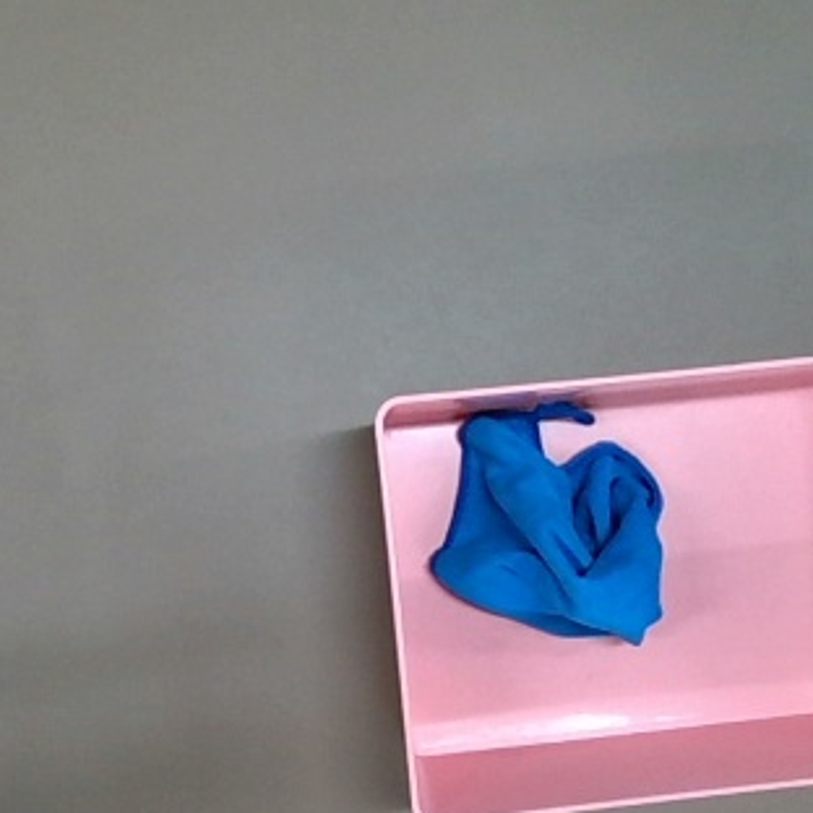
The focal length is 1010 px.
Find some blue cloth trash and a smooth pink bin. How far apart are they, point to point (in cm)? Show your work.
Blue cloth trash: pixel (553, 543), depth ~ 58.6 cm
Smooth pink bin: pixel (803, 660), depth ~ 66.3 cm
Difference in the image plane ~ 20.0 cm
Depth difference = 66.3 - 58.6 = 7.7 cm
Distance = sqrt(difference in the image plane**2 + depth difference**2) = sqrt(20.0**2 + 7.7**2) = 21.4 cm
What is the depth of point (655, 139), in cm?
62.6
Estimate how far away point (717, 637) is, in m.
0.660
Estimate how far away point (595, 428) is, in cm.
64.5
